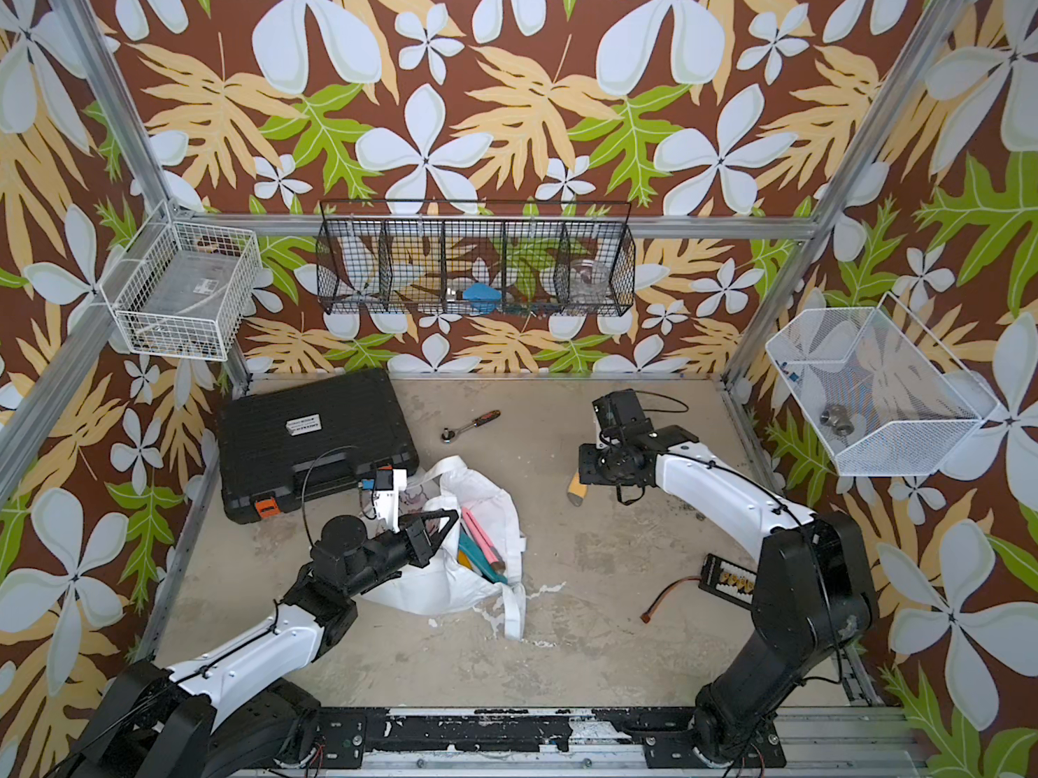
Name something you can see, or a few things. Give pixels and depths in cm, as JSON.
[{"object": "metal base rail", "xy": [387, 738], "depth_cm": 76.5}, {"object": "white wire basket", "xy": [185, 288], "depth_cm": 86.5}, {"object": "black wire basket", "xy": [388, 269], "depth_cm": 100.5}, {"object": "blue object in basket", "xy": [484, 298], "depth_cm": 96.1}, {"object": "black tool case", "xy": [285, 445], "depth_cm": 102.2}]
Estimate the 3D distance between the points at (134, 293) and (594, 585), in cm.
90.4
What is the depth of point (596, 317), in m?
1.138
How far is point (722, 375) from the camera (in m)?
1.273
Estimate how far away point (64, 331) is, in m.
0.703
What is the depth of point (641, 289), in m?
1.080
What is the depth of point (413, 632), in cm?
86.0
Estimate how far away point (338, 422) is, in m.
1.048
